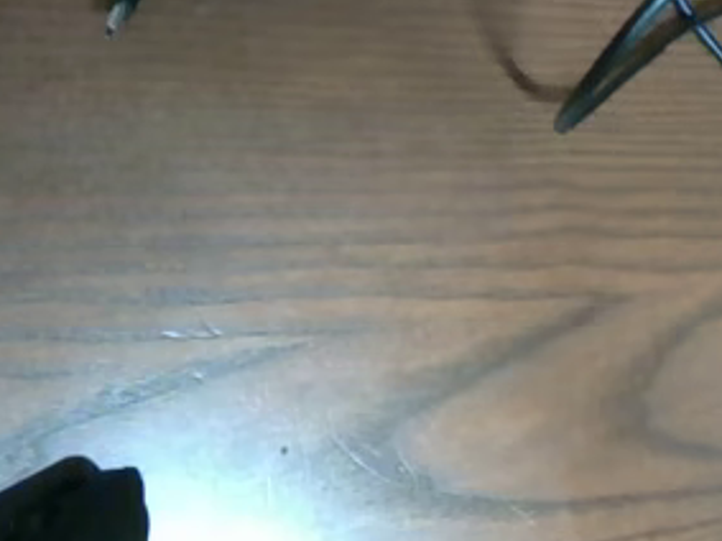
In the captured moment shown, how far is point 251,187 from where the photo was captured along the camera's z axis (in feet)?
0.824

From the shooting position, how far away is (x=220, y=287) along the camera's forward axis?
0.251 m

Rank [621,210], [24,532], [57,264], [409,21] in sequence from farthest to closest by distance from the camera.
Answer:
[621,210]
[409,21]
[57,264]
[24,532]

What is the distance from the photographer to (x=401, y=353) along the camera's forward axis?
26.8 centimetres

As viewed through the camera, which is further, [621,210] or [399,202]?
[621,210]

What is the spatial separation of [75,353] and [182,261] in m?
0.036

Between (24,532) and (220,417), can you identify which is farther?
(220,417)

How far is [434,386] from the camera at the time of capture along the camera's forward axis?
0.272 m

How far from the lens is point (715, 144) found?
0.299 metres

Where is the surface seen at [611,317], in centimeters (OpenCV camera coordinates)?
(9.0, 1.7, 29.0)

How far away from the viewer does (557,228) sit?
0.281 meters

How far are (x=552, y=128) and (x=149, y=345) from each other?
0.474 feet

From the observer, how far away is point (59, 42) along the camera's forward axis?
9.21 inches

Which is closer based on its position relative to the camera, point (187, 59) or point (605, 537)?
point (187, 59)

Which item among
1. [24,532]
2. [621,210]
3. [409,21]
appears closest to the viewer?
[24,532]

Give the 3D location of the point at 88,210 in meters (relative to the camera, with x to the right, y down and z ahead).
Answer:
(-0.071, -0.017, 0.240)

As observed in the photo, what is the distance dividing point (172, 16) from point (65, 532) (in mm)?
177

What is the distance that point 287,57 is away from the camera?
0.823 feet

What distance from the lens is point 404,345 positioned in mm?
269

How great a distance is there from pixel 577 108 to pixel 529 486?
0.132 meters

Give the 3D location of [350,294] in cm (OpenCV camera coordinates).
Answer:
(-0.2, 0.7, 26.2)

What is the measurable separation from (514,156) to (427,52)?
4.5 centimetres
